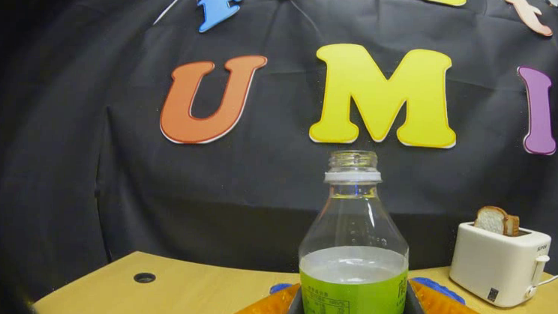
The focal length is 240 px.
shallower of the spot at pixel [470, 88] and the spot at pixel [170, 307]	the spot at pixel [170, 307]
further back: the spot at pixel [243, 35] or the spot at pixel [352, 124]	the spot at pixel [243, 35]
real distance the spot at pixel [170, 307] to the spot at pixel [352, 124]	513 millimeters
the spot at pixel [498, 109] z-depth	377 millimeters
range to the spot at pixel [425, 148]	410 millimeters
